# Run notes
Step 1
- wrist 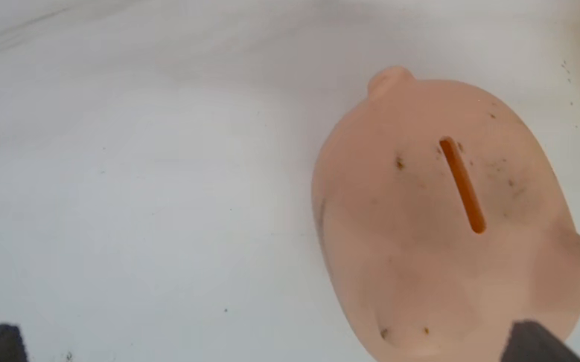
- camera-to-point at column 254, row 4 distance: 28.8 cm
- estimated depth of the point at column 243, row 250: 27.7 cm
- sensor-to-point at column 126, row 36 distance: 28.8 cm
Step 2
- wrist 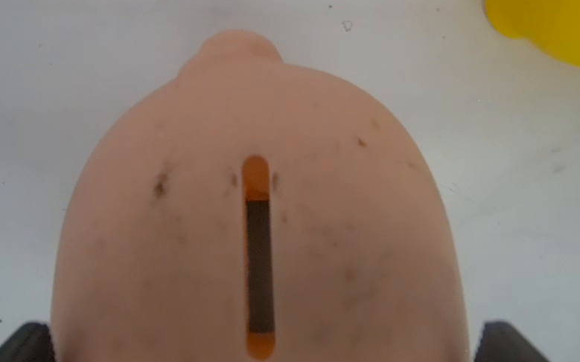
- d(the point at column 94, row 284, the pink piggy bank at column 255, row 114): 3.7 cm
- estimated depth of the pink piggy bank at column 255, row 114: 9.1 cm
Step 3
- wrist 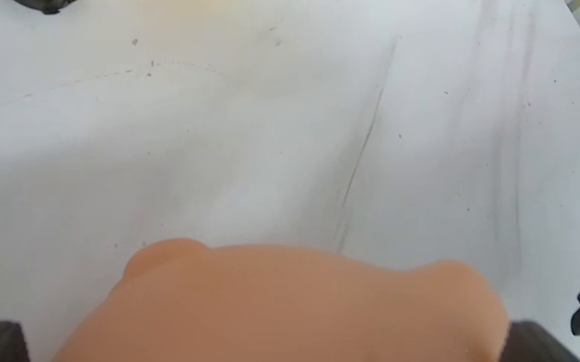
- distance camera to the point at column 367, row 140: 26.6 cm
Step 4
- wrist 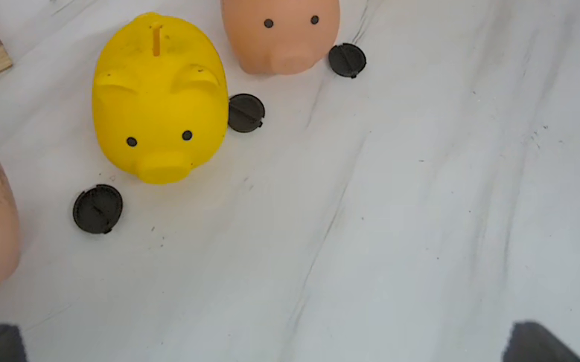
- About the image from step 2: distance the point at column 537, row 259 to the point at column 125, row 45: 19.2 cm
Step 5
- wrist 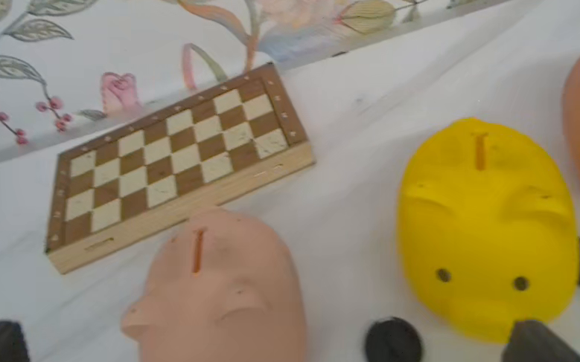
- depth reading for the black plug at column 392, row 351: 33.4 cm
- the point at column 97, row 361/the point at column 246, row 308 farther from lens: The point at column 97, row 361
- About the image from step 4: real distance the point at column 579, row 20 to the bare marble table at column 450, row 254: 30.4 cm
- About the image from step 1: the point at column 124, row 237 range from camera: 27.9 cm
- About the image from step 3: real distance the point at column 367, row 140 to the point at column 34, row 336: 17.4 cm
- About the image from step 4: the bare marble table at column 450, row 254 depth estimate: 39.8 cm
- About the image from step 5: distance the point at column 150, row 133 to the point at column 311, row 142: 15.9 cm
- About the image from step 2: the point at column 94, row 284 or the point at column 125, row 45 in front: The point at column 94, row 284
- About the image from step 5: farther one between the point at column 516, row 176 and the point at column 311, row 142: The point at column 311, row 142
